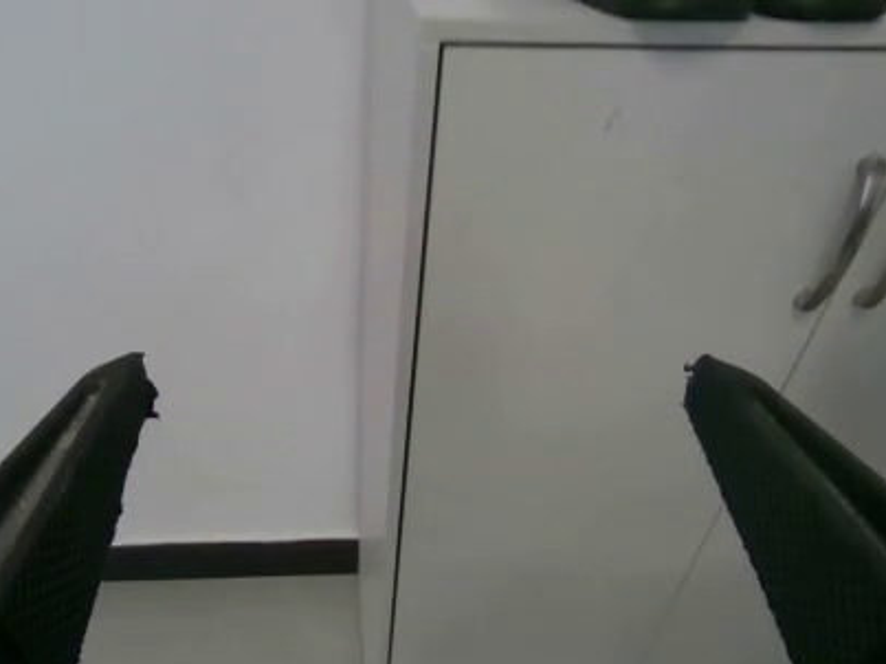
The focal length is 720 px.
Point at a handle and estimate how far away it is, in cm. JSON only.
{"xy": [873, 168], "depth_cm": 32.5}
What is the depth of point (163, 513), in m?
0.788
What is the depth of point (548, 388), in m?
0.397
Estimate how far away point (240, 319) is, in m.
0.640
